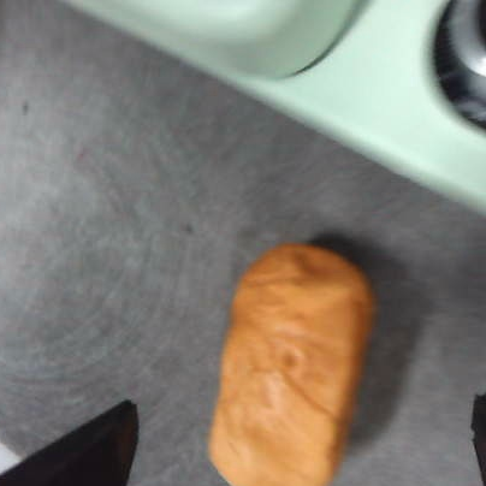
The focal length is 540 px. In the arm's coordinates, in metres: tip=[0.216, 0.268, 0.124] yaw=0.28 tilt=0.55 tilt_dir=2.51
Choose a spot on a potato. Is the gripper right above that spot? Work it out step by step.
Potato: at (292, 372)
Spot straight below the gripper: (393, 375)
Gap right in the picture ≈ -0.025 m
Gap up in the picture ≈ 0.004 m
Picture right, in the arm's axes = (cos(yaw), sin(yaw)) = (cos(0.28), sin(0.28)) = (0.961, 0.276)
Picture up, in the arm's axes = (-sin(yaw), cos(yaw)) = (-0.276, 0.961)
Move = gap right × picture right + gap up × picture up = -0.025 × (0.961, 0.276) + 0.004 × (-0.276, 0.961) = (-0.025, -0.003) m
Target = tip + move = (0.216, 0.268) + (-0.025, -0.003) = (0.191, 0.265) m
Length of the move = √((-0.025)² + (-0.003)²) = 0.025 m
Lined up (within 0.02 m)? 0.025 ≥ 0.02, so no
